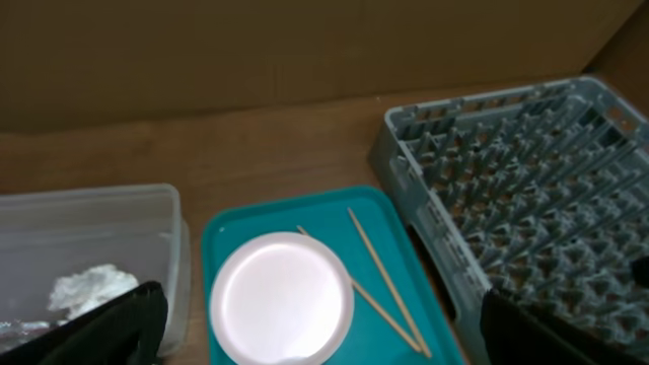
> So which is further, the spot at pixel 554,168 or the spot at pixel 589,50? Format: JSON
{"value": "spot at pixel 589,50"}
> Tell me the distance from the viewpoint to the spot at pixel 35,93. [mm] Format: JSON
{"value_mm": 520}
> Kindly provide the distance between the spot at pixel 554,168 and the spot at pixel 272,240. [mm] Format: JSON
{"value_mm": 546}
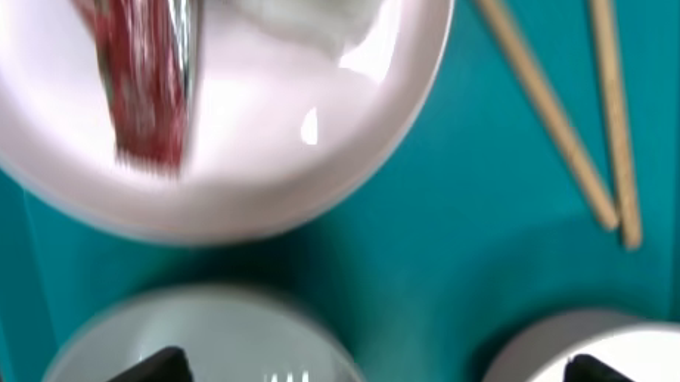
> Tell me the distance from the viewpoint to the spot at pixel 214,314. [mm] Format: JSON
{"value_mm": 207}
> Kindly provide the distance between the spot at pixel 214,314 and the spot at pixel 393,155. [mm] Format: JSON
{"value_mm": 101}
